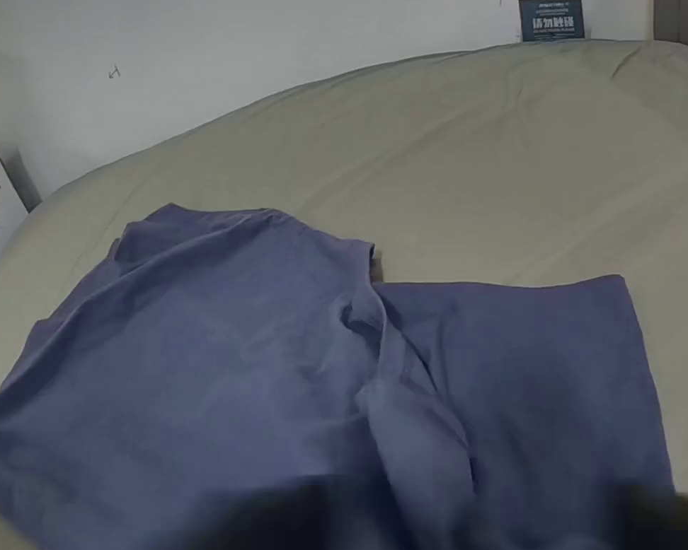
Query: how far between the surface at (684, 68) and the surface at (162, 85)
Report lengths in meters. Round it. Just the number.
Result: 1.32
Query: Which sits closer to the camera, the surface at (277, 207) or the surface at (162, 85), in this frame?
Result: surface at (277, 207)
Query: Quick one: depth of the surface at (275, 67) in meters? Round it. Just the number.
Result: 1.05
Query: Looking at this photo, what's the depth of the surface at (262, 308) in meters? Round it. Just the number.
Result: 0.32
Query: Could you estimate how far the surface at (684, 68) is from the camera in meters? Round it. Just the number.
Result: 0.45
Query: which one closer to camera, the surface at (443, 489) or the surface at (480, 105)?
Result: surface at (443, 489)
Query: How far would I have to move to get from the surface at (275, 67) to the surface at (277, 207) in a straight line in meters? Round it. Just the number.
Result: 0.82
